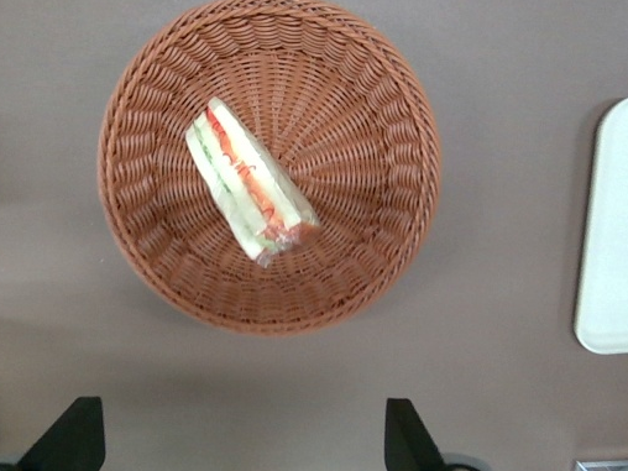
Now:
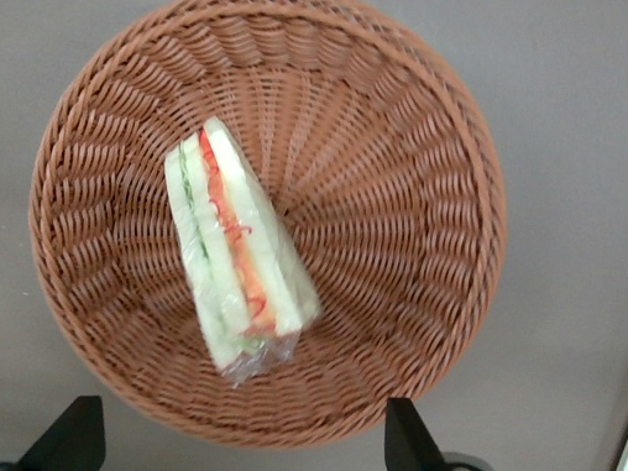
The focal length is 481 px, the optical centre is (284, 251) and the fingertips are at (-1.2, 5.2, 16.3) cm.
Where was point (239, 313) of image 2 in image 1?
[258, 218]
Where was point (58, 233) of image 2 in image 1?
[122, 203]
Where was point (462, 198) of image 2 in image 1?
[403, 118]
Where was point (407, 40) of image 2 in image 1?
[337, 13]
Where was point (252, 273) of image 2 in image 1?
[261, 192]
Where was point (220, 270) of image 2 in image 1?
[240, 196]
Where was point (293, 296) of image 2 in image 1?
[292, 203]
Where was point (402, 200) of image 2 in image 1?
[363, 130]
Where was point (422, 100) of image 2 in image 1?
[358, 53]
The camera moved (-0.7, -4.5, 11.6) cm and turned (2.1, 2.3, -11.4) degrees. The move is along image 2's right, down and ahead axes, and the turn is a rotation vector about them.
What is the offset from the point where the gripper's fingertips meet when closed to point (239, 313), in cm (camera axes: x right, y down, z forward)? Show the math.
In image 1: (258, 218)
Lens distortion: small
Without the rotation = (258, 218) rotated by (-2.1, -2.3, 11.4) degrees = (244, 229)
Disparity in y = 229 - 313 = -84 px
Pixels from centre = 229 - 251 = -22 px
Depth = (focal length * move down - pixels from centre * move ahead) / disparity = (481 * (-4.5) - (-22) * 11.6) / (-84) = (-2164.5 - (-255.2)) / (-84) = -1909.3 / (-84) = 22.7 cm
Right of the camera = (x - centre x) * depth / focal length = (239 - 284) * 22.7 / 481 = -2.1 cm
Down from the camera = (y - centre y) * depth / focal length = (313 - 251) * 22.7 / 481 = 2.9 cm
From the fingertips = (right, down, depth) - fingertips = (-2.1, 2.9, 22.7) - (-1.2, 5.2, 16.3) = (-0.9, -2.3, 6.4) cm
Would the fingertips close on that exact spot? no
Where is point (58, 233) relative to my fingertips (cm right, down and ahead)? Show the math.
In image 1: (122, 203)
Lens distortion: small
Without the rotation = (122, 203) rotated by (-2.1, -2.3, 11.4) degrees = (112, 187)
Disparity in x = 112 - 58 = 54 px
Pixels from centre = 112 - 284 = -172 px
Depth = (focal length * move right - pixels from centre * move ahead) / disparity = (481 * (-0.7) - (-172) * 11.6) / 54 = (-336.7 - (-1995.2)) / 54 = 1658.5 / 54 = 30.7 cm
Right of the camera = (x - centre x) * depth / focal length = (58 - 284) * 30.7 / 481 = -14.4 cm
Down from the camera = (y - centre y) * depth / focal length = (233 - 251) * 30.7 / 481 = -1.1 cm
From the fingertips = (right, down, depth) - fingertips = (-14.4, -1.1, 30.7) - (-1.2, 5.2, 16.3) = (-13.2, -6.3, 14.4) cm
Would the fingertips close on that exact spot? no
